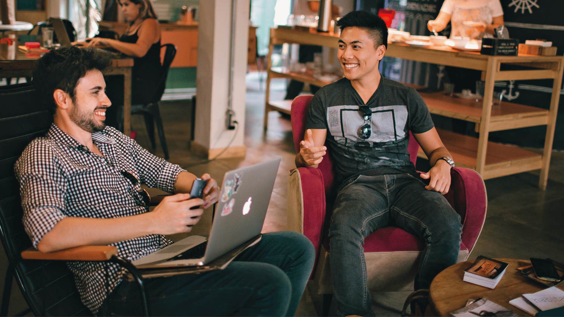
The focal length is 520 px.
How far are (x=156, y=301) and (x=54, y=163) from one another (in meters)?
0.50

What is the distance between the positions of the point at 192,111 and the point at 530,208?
112 inches

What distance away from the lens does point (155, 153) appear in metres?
4.41

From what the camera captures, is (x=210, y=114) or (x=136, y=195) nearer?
(x=136, y=195)

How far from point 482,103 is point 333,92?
2.15 m

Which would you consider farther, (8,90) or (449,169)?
(449,169)

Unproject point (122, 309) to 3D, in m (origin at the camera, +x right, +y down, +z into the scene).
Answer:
(-0.46, 0.43, 1.49)

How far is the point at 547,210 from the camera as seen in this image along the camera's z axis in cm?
360

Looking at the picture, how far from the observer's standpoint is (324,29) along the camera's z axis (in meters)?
4.96

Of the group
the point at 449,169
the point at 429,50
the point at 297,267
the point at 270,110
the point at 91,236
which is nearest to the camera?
the point at 91,236

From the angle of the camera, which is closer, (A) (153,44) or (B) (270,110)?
(A) (153,44)

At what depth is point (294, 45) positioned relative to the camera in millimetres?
8617

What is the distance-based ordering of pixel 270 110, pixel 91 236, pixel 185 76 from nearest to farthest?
pixel 91 236 → pixel 270 110 → pixel 185 76

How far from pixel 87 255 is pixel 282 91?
6847 millimetres

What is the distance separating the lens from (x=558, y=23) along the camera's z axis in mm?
4961

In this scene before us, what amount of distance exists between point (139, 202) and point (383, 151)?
1101 millimetres

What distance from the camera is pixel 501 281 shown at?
175 centimetres

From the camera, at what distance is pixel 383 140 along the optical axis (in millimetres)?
2314

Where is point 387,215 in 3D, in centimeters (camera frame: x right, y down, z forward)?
(45, 24, 219)

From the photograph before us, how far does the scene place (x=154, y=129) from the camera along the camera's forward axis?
515 centimetres

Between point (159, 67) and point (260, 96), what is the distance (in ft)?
11.6

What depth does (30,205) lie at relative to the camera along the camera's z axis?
4.70ft

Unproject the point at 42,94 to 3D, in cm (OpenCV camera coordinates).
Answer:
(-76, -20, 163)
